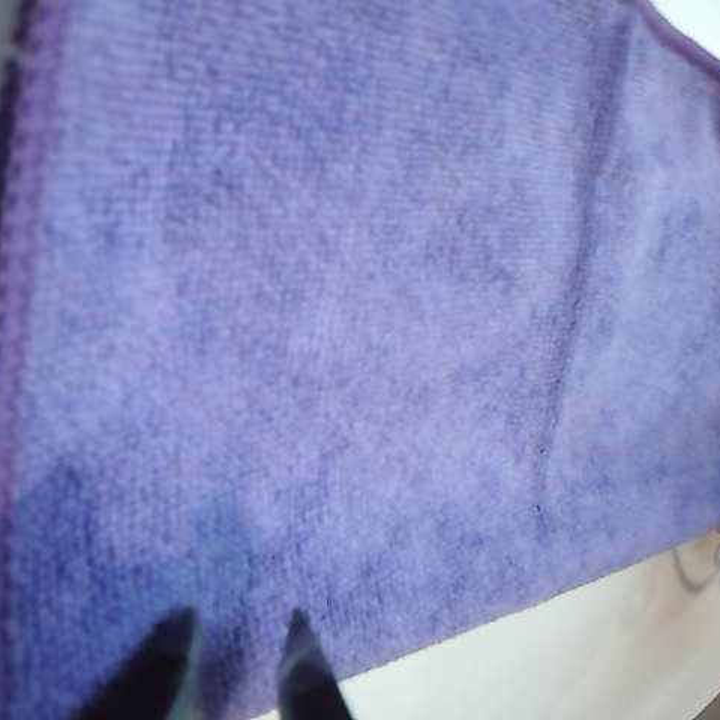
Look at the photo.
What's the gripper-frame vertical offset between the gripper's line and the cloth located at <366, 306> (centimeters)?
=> Up: 2.3 centimeters.
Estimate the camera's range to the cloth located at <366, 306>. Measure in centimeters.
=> 13.5 centimeters.
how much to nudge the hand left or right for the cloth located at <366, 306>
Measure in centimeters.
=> Right: 2.0 centimeters.
